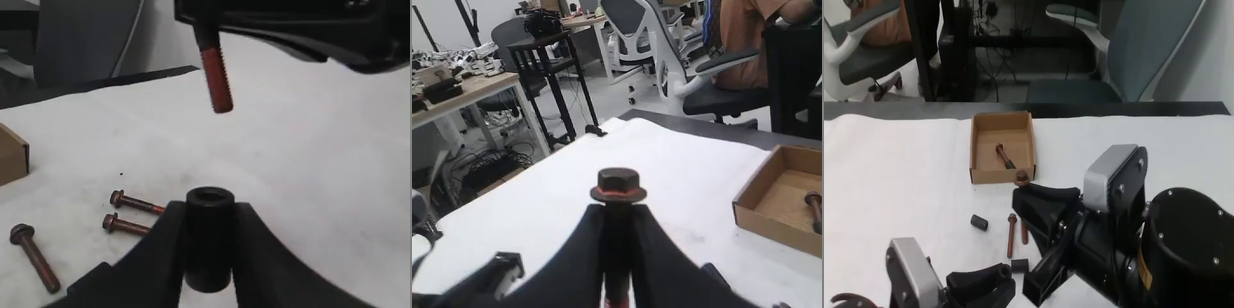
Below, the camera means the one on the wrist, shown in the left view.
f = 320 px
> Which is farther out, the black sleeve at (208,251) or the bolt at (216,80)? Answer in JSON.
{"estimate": "bolt"}
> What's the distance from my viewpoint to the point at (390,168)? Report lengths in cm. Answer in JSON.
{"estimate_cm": 52.7}
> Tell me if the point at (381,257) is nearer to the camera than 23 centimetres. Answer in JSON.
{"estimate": false}
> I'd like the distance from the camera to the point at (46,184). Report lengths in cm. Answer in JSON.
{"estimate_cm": 35.9}
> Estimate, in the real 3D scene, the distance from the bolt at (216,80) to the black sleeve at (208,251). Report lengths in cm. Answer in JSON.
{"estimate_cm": 6.5}
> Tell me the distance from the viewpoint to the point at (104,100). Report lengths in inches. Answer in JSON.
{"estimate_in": 23.0}
